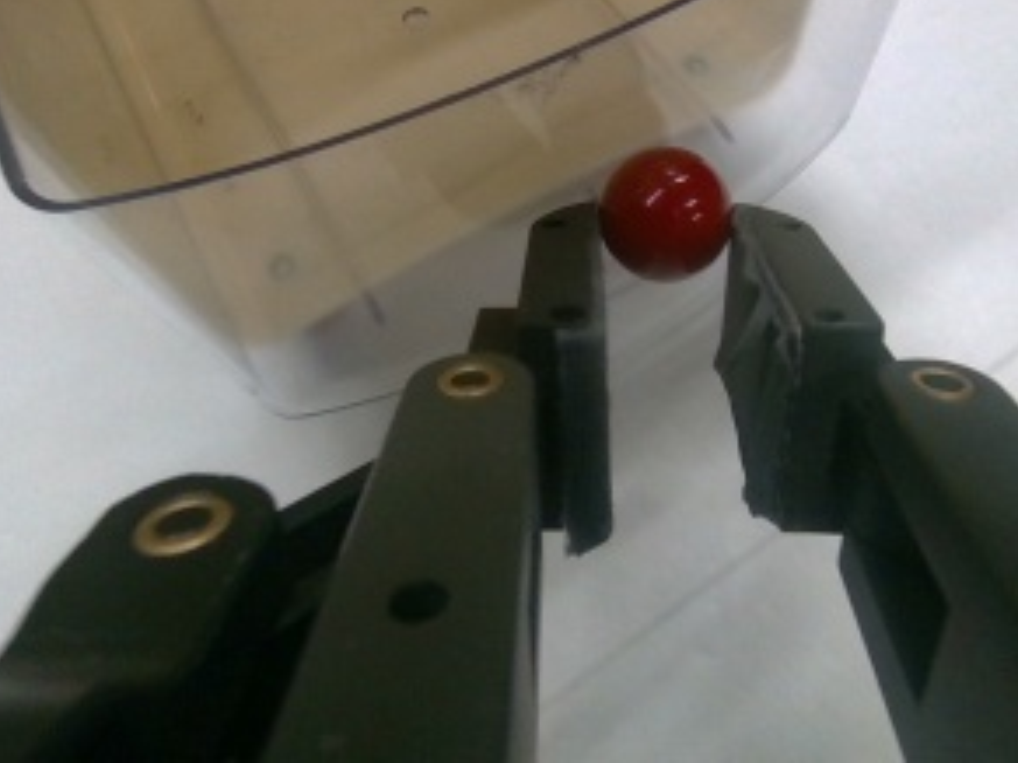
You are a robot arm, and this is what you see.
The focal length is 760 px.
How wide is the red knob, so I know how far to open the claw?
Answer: About 0.021 metres across.
